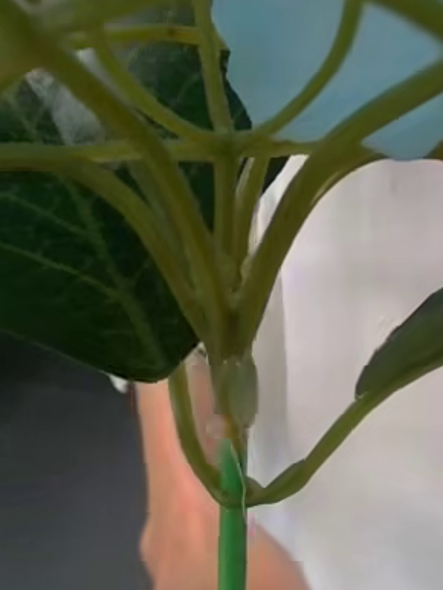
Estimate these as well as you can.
I want to know how far the spot at pixel [106, 587] is from the camera. Give it in meters. A rough figure will do. Reply in plain English. -> Roughly 1.4 metres.
The spot at pixel [118, 425] — depth? Give it in meters. A rough figure will do. Reply in plain English. -> 2.0 metres or so.
Work out how far the spot at pixel [5, 474] is from the spot at pixel [118, 425]. Give it in meters. A rough figure will do. Reply in plain English. -> It's about 0.4 metres.
In this picture, how far from the camera is the spot at pixel [5, 474]? Give it in meters. A rough figure will do. Reply in plain English. -> That's 1.8 metres.
I'd like the distance from the camera to the spot at pixel [6, 528]. Give it in meters. A rough figure will do. Reply in plain English. -> Somewhere near 1.6 metres.
distance from camera to the spot at pixel [115, 486]? Give it in meters. A rough figure will do. Reply in plain English. -> Approximately 1.7 metres.
